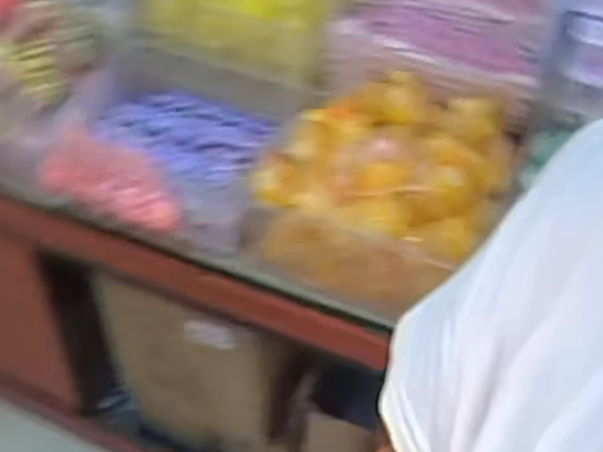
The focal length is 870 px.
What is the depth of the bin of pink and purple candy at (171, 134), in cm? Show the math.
Opposite edges: (46, 152), (240, 239)
True span ≈ 29.1 cm
Apparent span = √((240 - 46)² + (239 - 152)²) = 213 px
Depth = focal length × true span / apparent span = 870 × 29.1 / 213 = 118.9 cm
